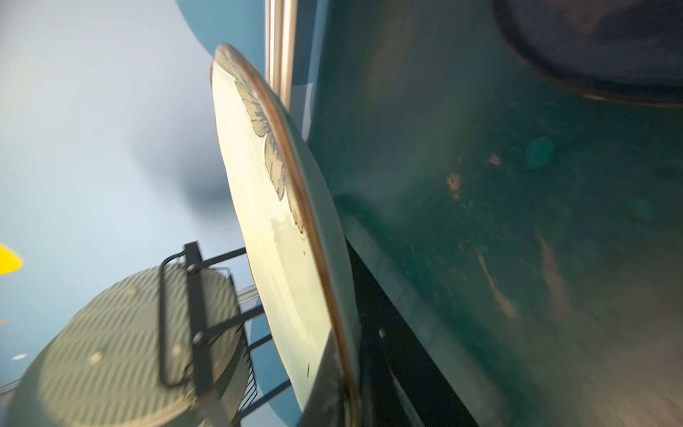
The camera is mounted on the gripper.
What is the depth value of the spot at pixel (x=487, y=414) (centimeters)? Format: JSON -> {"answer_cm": 24}
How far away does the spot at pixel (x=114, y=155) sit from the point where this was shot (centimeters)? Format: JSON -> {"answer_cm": 36}
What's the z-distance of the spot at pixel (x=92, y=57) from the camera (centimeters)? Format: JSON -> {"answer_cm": 27}
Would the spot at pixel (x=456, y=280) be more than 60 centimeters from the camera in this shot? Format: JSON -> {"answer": false}
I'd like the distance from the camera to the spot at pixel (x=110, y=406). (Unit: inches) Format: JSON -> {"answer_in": 9}
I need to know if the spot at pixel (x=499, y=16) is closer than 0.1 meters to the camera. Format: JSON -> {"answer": false}
